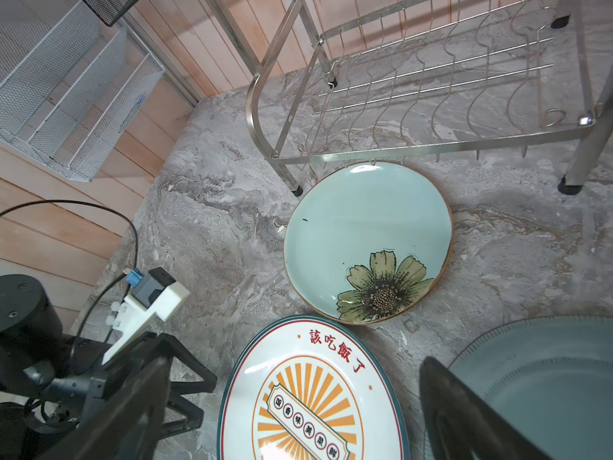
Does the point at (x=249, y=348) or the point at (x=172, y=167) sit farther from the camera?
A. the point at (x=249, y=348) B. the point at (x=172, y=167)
B. the point at (x=172, y=167)
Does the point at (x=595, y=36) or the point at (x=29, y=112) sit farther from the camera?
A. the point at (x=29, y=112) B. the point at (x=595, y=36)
A. the point at (x=29, y=112)
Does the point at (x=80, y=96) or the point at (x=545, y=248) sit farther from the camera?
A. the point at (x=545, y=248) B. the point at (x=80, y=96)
B. the point at (x=80, y=96)
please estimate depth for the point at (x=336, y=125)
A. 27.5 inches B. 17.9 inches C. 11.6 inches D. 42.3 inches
B. 17.9 inches
